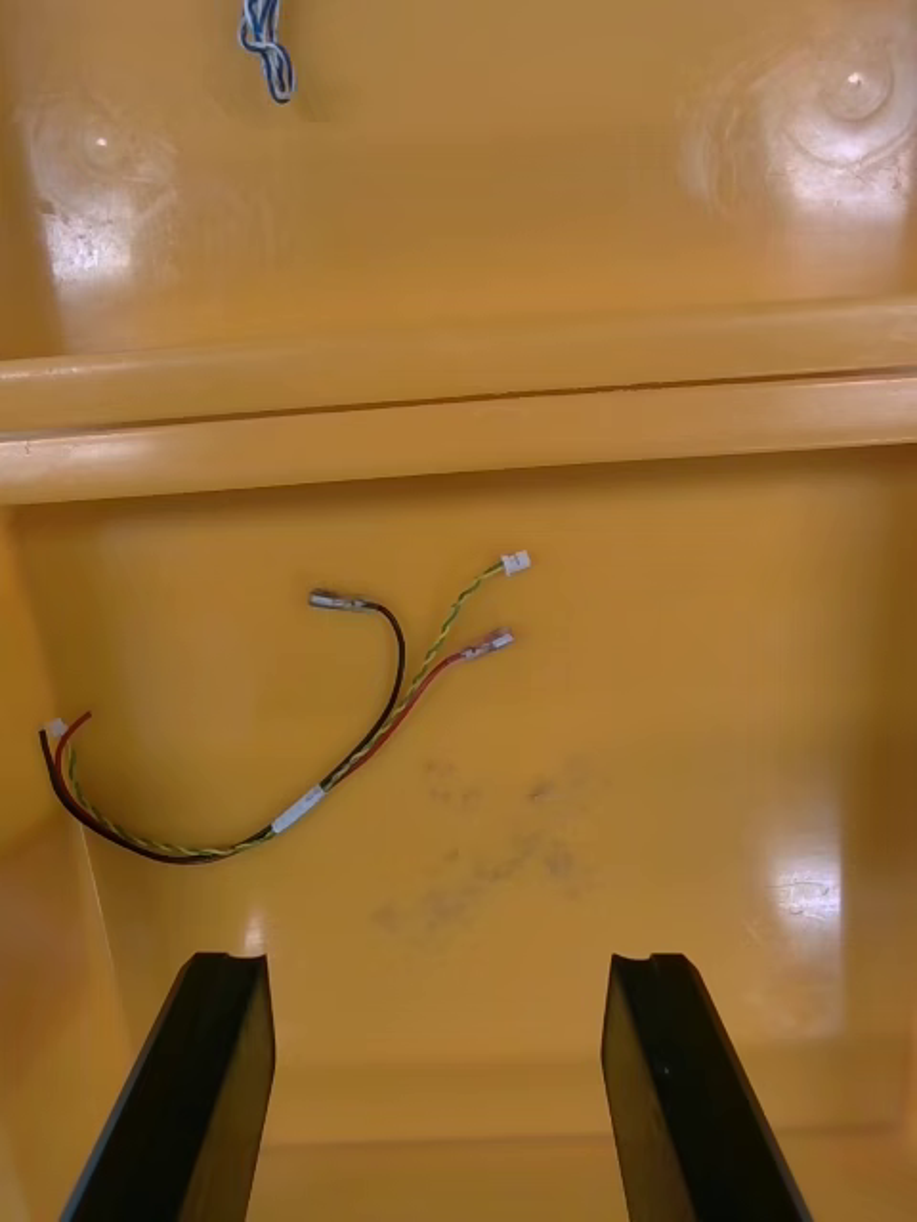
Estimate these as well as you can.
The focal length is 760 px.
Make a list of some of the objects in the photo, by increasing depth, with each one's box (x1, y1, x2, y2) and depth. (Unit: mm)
1. blue white cable: [239, 0, 296, 105], 198 mm
2. yellow plastic bin: [0, 0, 917, 1222], 217 mm
3. multicolored wire harness: [40, 552, 531, 865], 254 mm

